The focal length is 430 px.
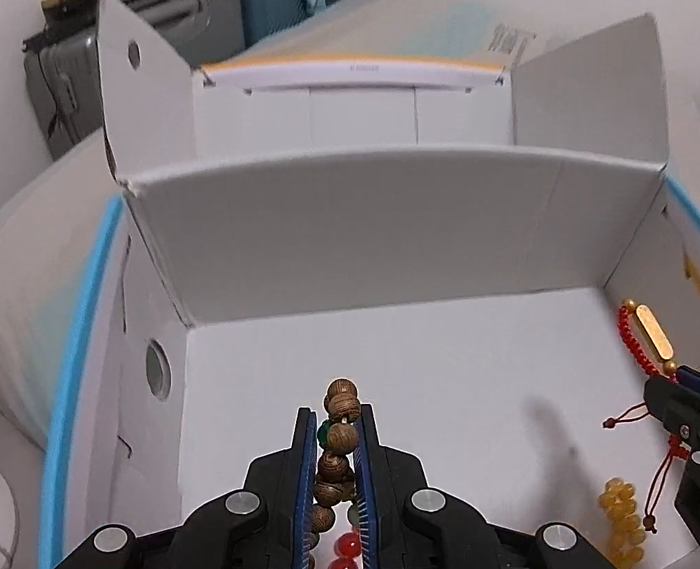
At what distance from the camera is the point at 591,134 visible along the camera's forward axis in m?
0.299

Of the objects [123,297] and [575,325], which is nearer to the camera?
[123,297]

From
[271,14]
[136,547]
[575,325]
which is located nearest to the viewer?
[136,547]

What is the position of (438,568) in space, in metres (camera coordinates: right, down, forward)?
(0.015, 0.047, 0.058)

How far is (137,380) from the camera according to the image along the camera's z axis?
17.9 centimetres

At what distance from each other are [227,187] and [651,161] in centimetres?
27.4

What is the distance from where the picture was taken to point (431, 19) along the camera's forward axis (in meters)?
0.910

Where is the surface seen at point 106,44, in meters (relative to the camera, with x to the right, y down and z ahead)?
(-0.126, -0.132, 0.172)

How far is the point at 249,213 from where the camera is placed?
213mm

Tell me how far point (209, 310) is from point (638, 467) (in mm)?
300

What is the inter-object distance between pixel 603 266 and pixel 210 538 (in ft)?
1.048

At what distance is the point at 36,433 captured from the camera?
0.860 feet

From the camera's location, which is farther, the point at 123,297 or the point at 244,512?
the point at 123,297

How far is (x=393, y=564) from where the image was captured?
0.060 metres

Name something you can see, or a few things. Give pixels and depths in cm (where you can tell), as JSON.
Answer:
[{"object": "open white box", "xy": [371, 214], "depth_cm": 22.7}, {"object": "wooden bead bracelet", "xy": [336, 476]}]

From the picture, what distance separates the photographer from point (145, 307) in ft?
0.669

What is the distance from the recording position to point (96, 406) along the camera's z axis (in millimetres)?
130

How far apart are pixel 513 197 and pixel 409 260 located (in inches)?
2.92
